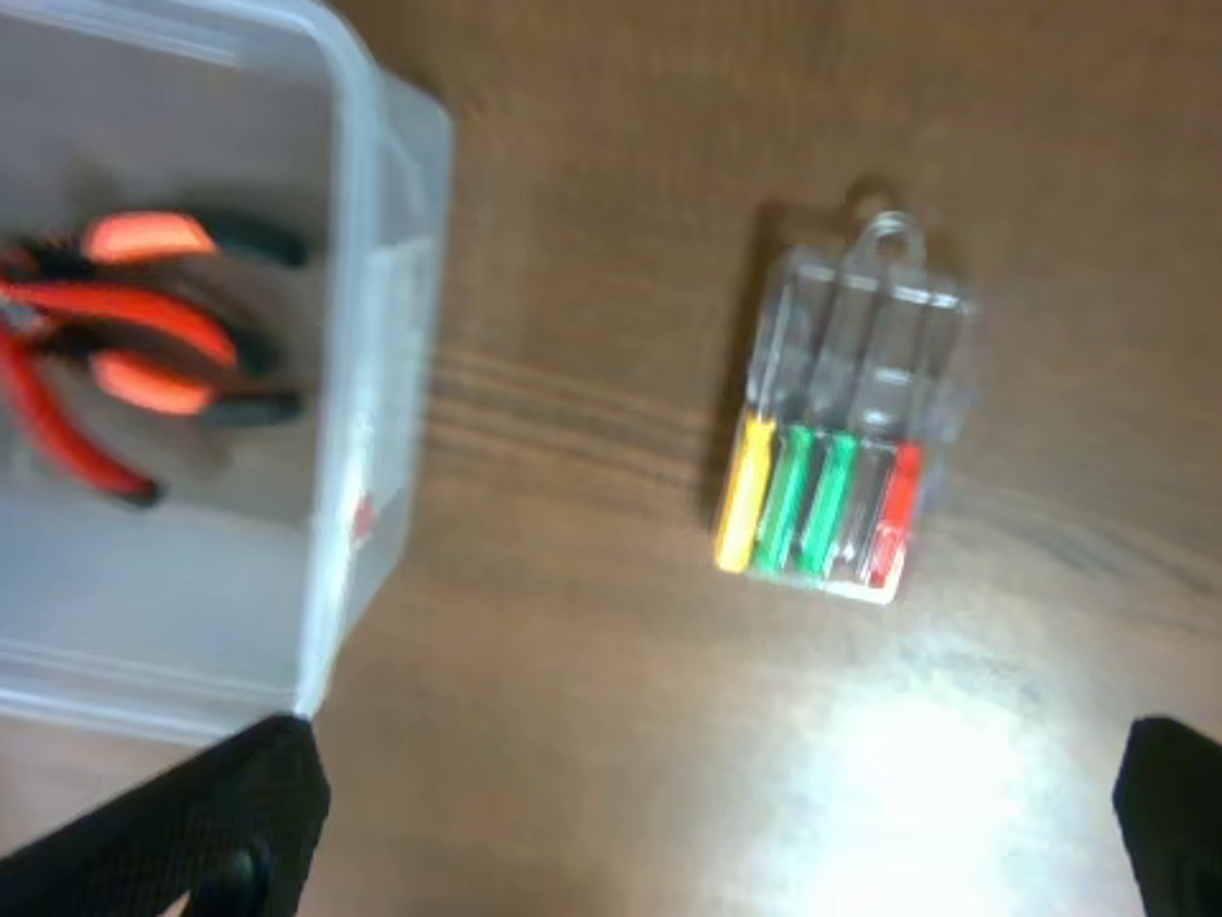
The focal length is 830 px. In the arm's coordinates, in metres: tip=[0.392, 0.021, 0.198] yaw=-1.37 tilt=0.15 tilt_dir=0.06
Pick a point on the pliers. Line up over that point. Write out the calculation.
Pliers: at (29, 296)
Where the gripper would land: (706, 395)
Offset right in the picture ~ -0.216 m
Offset up in the picture ~ 0.036 m
Picture right, in the arm's axes = (cos(yaw), sin(yaw)) = (cos(-1.37), sin(-1.37)) = (0.199, -0.980)
Picture up, in the arm's axes = (-sin(yaw), cos(yaw)) = (0.980, 0.199)
Move = offset right * picture right + offset up * picture up = -0.216 * (0.199, -0.980) + 0.036 * (0.980, 0.199) = (-0.008, 0.219) m
New position = tip + move = (0.392, 0.021) + (-0.008, 0.219) = (0.384, 0.240) m
Distance to move = sqrt((-0.008)**2 + 0.219**2) = 0.219 m
Lined up before the move (within 0.02 m)? 0.219 >= 0.02, so no
